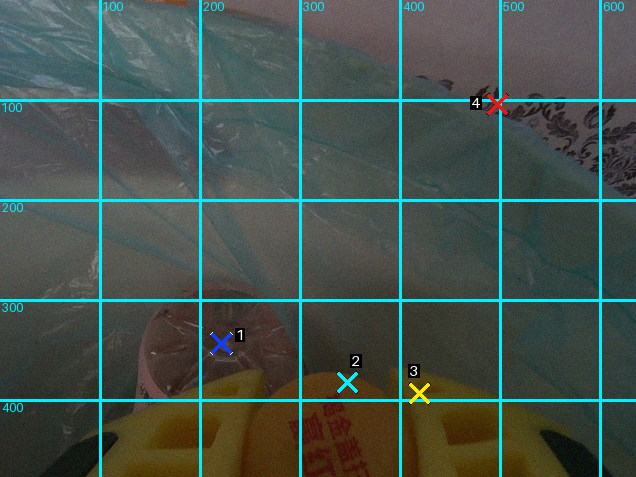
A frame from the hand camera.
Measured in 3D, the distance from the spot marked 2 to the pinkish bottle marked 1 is 7 cm.
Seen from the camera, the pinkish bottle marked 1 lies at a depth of 13 cm.
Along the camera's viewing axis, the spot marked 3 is 8 cm out.
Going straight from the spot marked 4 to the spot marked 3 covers 18 cm.
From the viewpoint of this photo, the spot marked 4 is 21 cm away.
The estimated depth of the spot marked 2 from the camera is 7 cm.
